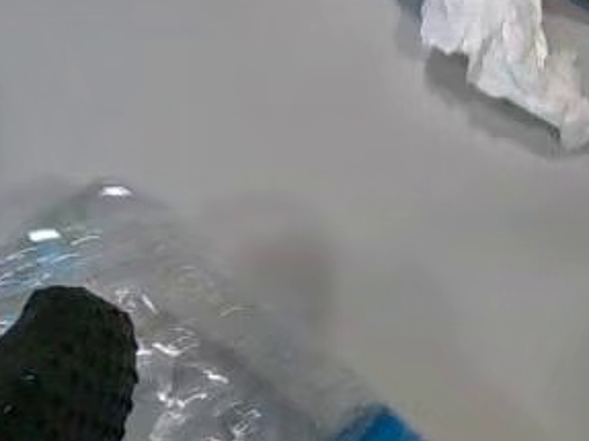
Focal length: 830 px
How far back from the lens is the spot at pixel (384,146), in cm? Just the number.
22.8
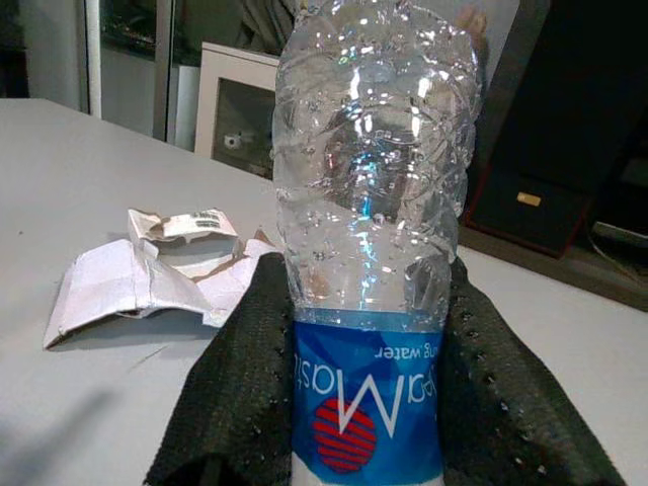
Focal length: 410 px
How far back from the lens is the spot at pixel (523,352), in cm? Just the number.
6.4
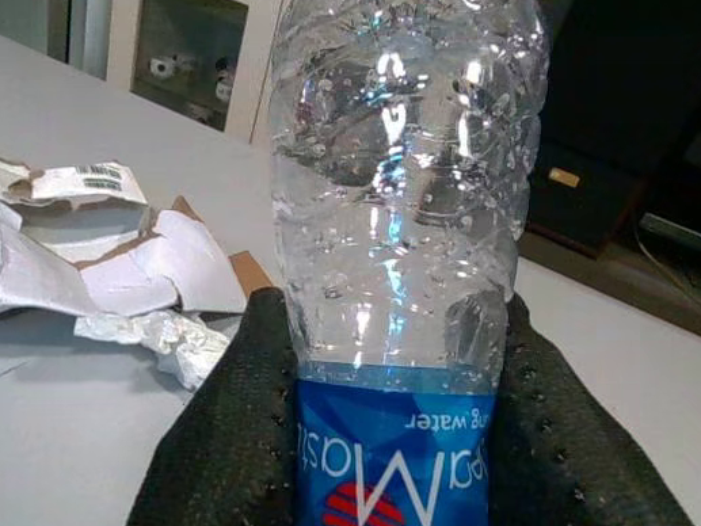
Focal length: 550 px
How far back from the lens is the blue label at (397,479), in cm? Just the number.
6.2
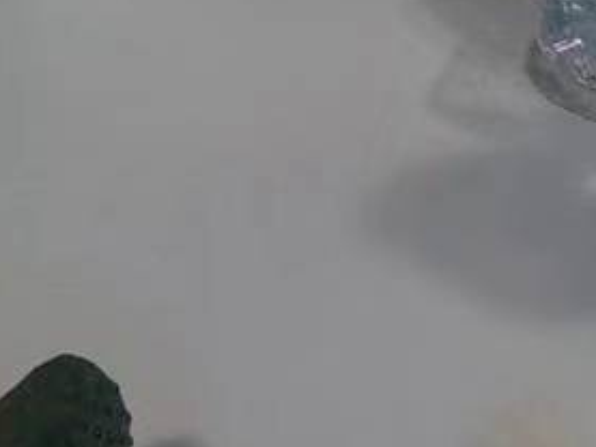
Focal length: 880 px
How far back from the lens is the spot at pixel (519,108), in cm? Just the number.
21.6
